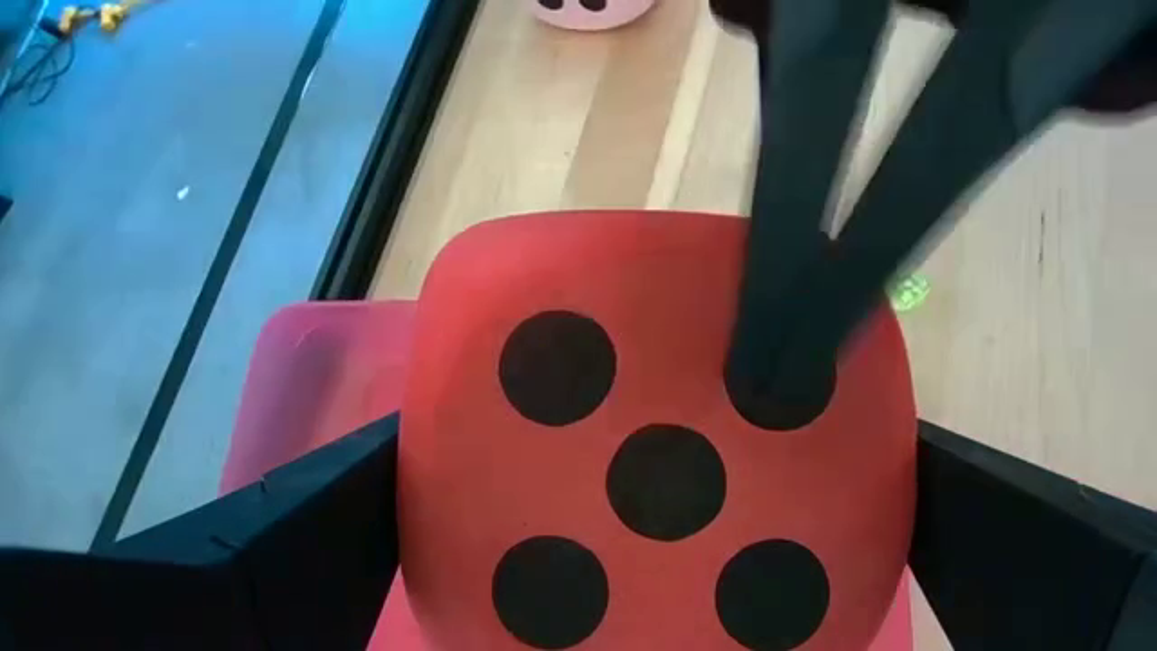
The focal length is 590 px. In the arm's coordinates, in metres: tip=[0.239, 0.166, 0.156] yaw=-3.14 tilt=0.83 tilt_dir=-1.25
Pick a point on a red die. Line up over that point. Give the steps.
Red die: pixel (660, 472)
Spot straight below the gripper: (637, 433)
Error right in the picture ≈ 0.008 m
Error up in the picture ≈ -0.012 m
Picture right, in the arm's axes = (cos(yaw), sin(yaw)) = (cos(-3.14), sin(-3.14)) = (-1.000, -0.002)
Picture up, in the arm's axes = (-sin(yaw), cos(yaw)) = (0.002, -1.000)
Move = error right · picture right + error up · picture up = 0.008 · (-1.000, -0.002) + (-0.012) · (0.002, -1.000) = (-0.008, 0.012) m
New position = tip + move = (0.239, 0.166) + (-0.008, 0.012) = (0.231, 0.178) m
Distance to move = √((-0.008)² + 0.012²) = 0.014 m
Lined up to begin with (within 0.02 m)? 0.014 < 0.02, so yes
